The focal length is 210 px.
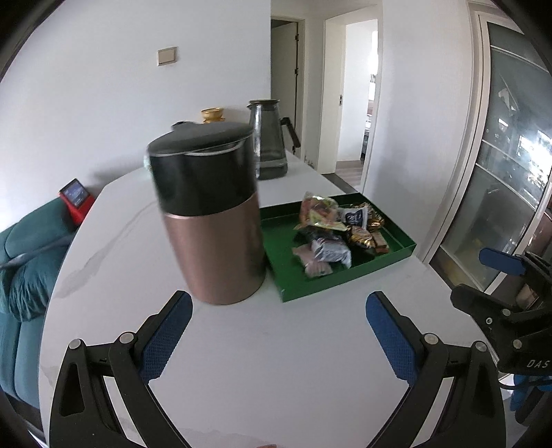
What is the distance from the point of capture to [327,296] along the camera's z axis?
12.68 inches

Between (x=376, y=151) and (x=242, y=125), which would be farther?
(x=376, y=151)

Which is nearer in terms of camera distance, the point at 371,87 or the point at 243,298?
the point at 243,298

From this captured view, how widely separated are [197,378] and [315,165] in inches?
101.10

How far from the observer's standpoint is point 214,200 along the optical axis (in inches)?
8.18

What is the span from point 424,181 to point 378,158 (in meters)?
0.470

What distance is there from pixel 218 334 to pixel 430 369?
0.279 meters

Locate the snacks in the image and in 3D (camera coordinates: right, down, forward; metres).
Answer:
(331, 234), at (0.098, 0.005, 0.373)

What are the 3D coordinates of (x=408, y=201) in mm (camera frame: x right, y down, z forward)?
(950, -224, 1296)

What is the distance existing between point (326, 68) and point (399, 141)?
1252mm

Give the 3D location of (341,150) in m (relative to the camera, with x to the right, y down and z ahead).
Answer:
(0.857, -1.086, 2.582)

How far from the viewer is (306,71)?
5.896ft

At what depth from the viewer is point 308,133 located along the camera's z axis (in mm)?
2335

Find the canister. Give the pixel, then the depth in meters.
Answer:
(210, 214), 0.216 meters

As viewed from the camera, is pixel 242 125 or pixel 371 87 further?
pixel 371 87

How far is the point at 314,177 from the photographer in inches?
25.99

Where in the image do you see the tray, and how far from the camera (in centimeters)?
(345, 275), 33.1 centimeters

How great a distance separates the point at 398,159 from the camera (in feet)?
4.232

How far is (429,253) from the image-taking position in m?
1.263

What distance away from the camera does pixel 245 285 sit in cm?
30.4
